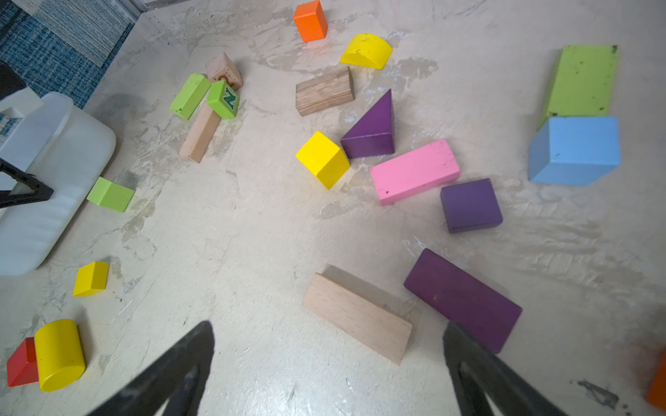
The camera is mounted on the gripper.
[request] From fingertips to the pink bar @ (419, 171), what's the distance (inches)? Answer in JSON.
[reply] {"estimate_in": 5.2}
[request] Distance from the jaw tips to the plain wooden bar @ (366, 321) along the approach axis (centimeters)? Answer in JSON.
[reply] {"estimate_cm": 4.8}
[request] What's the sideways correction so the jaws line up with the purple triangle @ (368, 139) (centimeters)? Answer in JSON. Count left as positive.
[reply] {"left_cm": -3.1}
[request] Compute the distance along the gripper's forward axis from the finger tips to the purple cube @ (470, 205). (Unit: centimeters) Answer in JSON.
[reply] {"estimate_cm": 8.2}
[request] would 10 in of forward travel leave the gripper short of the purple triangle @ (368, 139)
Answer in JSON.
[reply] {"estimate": false}
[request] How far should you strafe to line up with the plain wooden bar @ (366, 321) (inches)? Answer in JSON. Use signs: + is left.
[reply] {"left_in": -1.0}
